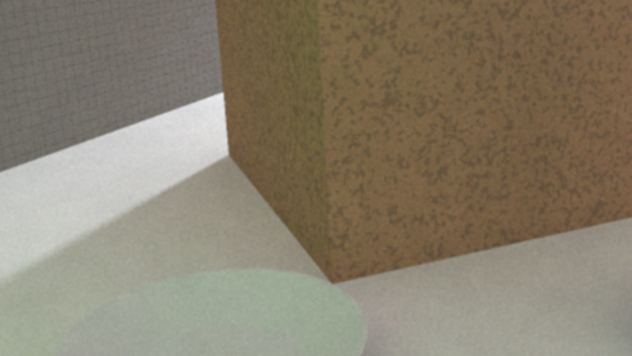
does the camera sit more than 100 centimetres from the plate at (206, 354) nope
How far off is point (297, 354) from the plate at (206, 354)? 4.7 centimetres
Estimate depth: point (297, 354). 40.2 centimetres
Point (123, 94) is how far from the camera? 86.0 centimetres
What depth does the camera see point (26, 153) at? 76.0 centimetres
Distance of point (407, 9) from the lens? 44.2 centimetres
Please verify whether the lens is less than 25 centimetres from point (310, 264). nope
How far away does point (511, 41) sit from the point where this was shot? 47.0 centimetres
